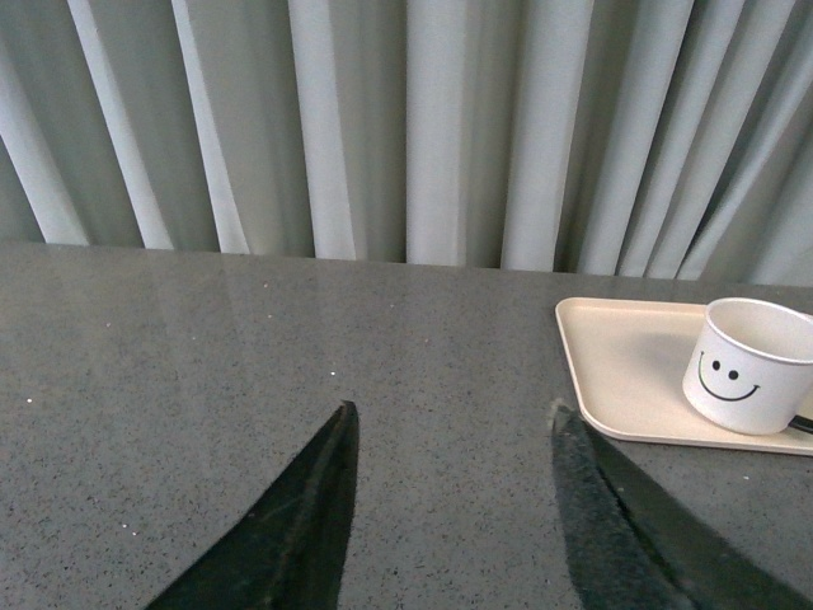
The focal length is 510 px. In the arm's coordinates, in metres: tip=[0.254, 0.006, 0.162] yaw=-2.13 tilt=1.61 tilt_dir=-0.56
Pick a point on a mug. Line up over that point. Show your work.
Mug: at (750, 374)
Where the gripper would land: below the image
Error right in the image ~ 0.263 m
Error up in the image ~ 0.241 m
Image right, in the arm's axes = (cos(yaw), sin(yaw)) = (cos(-2.13), sin(-2.13)) = (-0.531, -0.848)
Image up, in the arm's axes = (-sin(yaw), cos(yaw)) = (0.848, -0.531)
Move = error right * image right + error up * image up = 0.263 * (-0.531, -0.848) + 0.241 * (0.848, -0.531) = (0.065, -0.351) m
Target = tip + move = (0.254, 0.006) + (0.065, -0.351) = (0.319, -0.345) m
Length of the move = sqrt(0.065**2 + (-0.351)**2) = 0.357 m
Already lined up (within 0.02 m)? 0.357 >= 0.02, so no
